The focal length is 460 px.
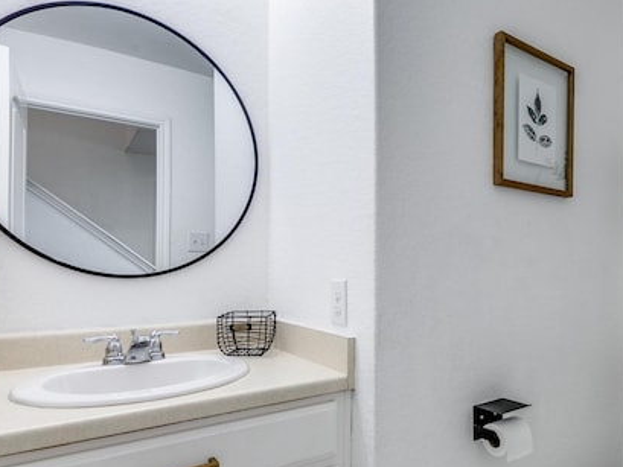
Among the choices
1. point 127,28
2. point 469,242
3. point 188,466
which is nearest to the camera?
point 188,466

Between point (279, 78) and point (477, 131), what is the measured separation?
0.72m

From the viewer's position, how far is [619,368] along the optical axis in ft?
5.52

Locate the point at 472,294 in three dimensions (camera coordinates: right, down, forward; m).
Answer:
(0.47, 0.18, 1.28)

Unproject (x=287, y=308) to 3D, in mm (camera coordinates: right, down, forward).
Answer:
(-74, 249, 1537)

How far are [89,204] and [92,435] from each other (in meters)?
0.78

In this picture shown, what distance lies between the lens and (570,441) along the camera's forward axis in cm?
148

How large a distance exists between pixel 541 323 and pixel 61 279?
4.83ft

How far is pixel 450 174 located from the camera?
1265 millimetres

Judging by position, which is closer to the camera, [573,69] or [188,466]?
[188,466]

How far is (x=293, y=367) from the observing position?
4.19 feet

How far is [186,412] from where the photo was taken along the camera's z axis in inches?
38.5

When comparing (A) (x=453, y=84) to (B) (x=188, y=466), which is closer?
(B) (x=188, y=466)

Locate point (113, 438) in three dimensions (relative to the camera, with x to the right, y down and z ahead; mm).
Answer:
(-378, 401, 932)

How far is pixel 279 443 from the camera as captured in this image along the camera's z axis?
3.52 feet

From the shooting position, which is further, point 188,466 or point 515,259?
point 515,259

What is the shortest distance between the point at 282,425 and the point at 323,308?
36cm

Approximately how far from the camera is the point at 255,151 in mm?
1690

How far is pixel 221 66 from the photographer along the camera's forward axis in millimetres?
1676

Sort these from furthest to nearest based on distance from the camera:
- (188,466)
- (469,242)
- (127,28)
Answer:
(127,28)
(469,242)
(188,466)

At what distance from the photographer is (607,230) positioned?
1.67 metres

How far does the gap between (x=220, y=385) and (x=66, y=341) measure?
53 cm

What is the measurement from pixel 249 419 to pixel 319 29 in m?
1.10
